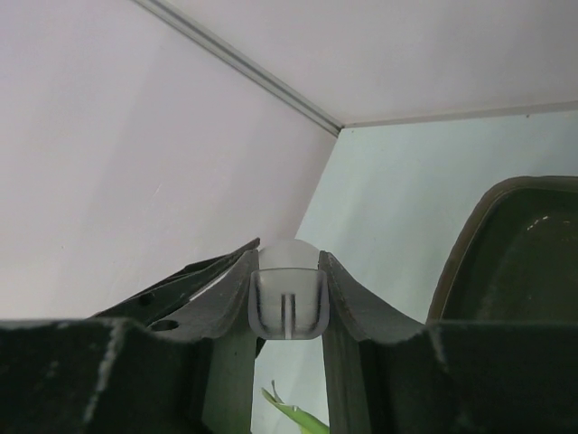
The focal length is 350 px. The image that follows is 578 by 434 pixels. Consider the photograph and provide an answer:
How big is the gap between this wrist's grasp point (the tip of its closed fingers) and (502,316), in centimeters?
39.0

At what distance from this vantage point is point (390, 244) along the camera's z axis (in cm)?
61.5

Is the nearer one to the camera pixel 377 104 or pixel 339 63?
pixel 339 63

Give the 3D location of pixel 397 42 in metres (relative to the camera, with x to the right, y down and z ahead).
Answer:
(0.150, -0.253, 0.503)

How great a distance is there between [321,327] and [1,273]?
753 millimetres

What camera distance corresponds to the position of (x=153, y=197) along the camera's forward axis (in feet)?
2.422

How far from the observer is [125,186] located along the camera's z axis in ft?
2.324

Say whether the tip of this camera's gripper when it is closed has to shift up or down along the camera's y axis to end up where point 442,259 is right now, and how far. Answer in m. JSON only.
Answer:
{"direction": "down", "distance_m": 0.042}

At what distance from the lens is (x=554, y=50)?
1.305ft

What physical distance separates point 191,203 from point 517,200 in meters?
0.613

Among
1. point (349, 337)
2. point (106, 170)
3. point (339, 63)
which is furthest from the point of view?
point (106, 170)

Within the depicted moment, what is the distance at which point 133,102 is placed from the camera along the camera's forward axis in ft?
2.257

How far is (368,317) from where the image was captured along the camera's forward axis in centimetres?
8.0

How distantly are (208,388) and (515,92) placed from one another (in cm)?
58.6

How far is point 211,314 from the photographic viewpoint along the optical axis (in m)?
0.084

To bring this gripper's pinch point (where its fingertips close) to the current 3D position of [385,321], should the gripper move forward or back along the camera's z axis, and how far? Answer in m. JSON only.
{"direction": "back", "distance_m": 0.072}

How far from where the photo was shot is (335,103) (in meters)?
0.793

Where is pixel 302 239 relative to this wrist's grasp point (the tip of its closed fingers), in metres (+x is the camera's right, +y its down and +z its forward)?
(0.022, 0.030, 0.689)

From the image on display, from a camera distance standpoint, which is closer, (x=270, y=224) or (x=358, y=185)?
(x=358, y=185)

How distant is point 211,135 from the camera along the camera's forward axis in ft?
2.541

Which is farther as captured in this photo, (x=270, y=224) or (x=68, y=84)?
(x=270, y=224)

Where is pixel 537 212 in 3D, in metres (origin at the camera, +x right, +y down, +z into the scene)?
(0.296, -0.008, 0.423)

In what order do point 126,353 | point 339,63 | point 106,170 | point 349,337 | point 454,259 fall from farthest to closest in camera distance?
point 106,170
point 339,63
point 454,259
point 349,337
point 126,353

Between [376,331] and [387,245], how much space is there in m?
0.570

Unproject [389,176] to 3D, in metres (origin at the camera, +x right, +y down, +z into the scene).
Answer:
(0.186, -0.082, 0.682)

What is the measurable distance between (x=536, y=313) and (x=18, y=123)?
83.0 centimetres
